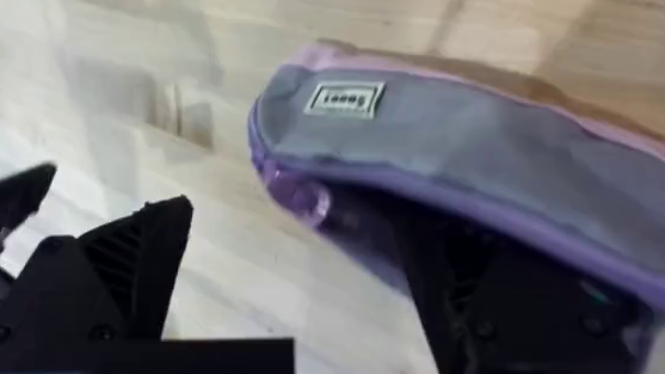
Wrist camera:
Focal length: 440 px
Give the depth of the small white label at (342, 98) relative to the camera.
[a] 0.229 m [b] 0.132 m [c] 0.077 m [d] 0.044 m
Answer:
a
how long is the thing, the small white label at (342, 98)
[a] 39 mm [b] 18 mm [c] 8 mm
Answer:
a
